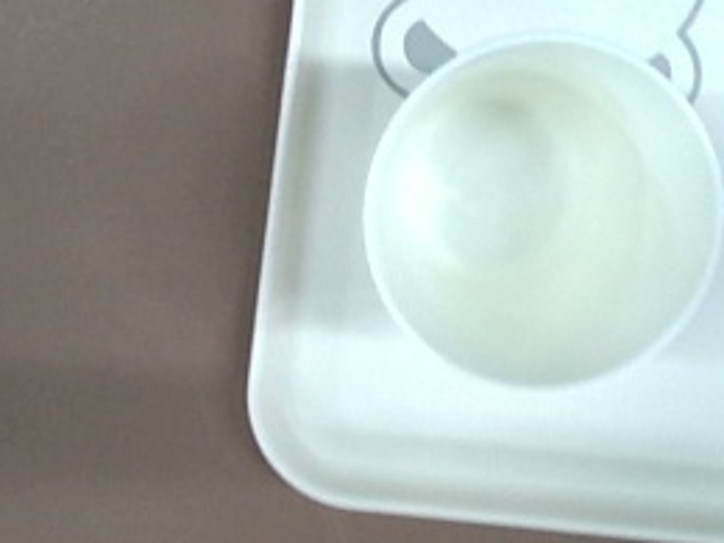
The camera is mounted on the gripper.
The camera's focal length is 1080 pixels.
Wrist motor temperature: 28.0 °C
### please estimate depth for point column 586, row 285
I'd estimate 0.295 m.

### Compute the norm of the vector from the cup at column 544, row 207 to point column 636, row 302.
approx 0.055 m

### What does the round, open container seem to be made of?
Probably plastic

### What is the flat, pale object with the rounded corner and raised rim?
A white tray

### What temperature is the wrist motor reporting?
The wrist motor is reporting 28.0 °C.

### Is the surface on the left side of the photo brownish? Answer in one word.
Yes

